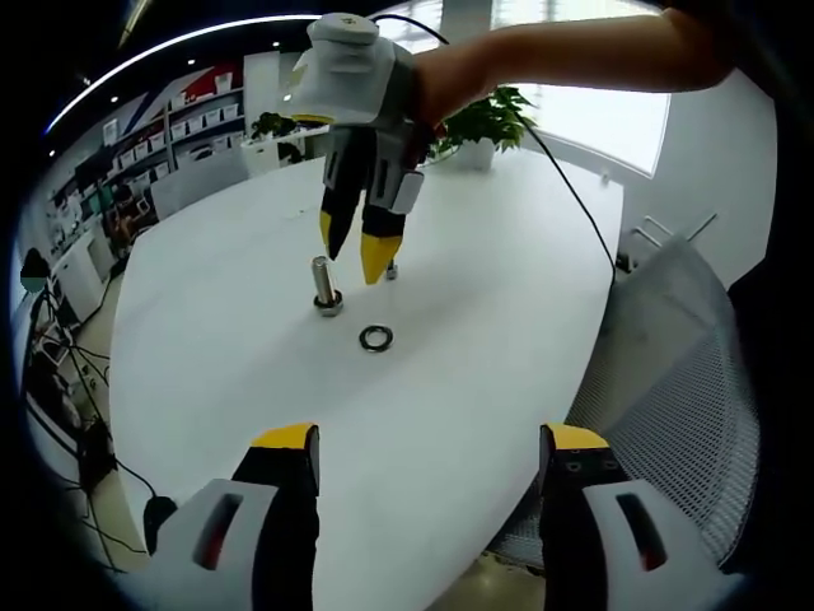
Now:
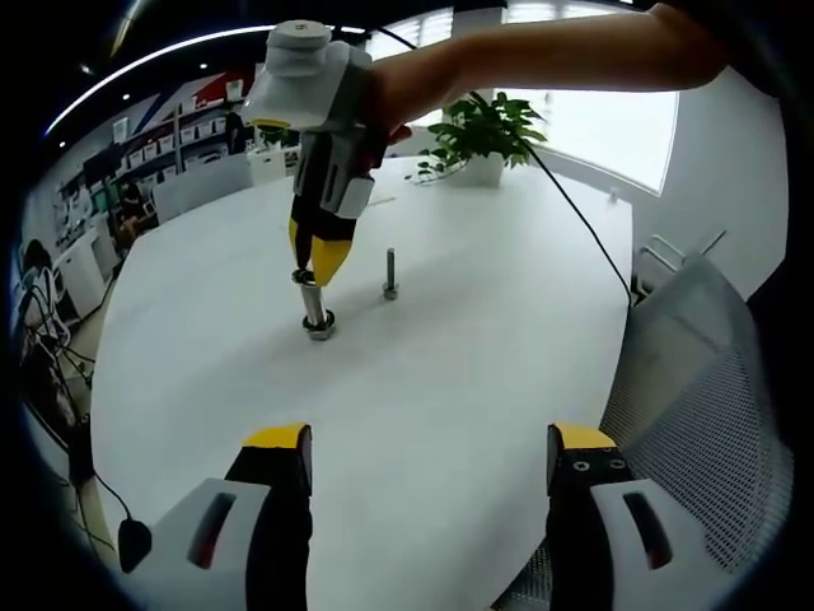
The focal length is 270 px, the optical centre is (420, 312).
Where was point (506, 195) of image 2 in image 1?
[496, 179]
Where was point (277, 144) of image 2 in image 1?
[269, 134]
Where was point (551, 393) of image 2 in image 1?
[536, 361]
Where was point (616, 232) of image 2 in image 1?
[607, 213]
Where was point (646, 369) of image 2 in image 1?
[627, 342]
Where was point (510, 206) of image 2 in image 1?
[501, 191]
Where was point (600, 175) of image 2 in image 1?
[593, 157]
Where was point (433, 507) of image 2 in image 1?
[435, 457]
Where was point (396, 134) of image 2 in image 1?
moved
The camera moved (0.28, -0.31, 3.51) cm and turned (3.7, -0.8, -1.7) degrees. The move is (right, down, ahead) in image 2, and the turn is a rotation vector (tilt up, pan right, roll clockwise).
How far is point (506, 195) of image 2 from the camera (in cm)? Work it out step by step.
Same point in image 1: (496, 179)
Lens distortion: too large to triangulate
Estimated depth ≈ 78.2 cm
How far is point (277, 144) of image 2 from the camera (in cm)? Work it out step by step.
Same point in image 1: (269, 134)
Lens distortion: too large to triangulate
Estimated depth ≈ 226.3 cm
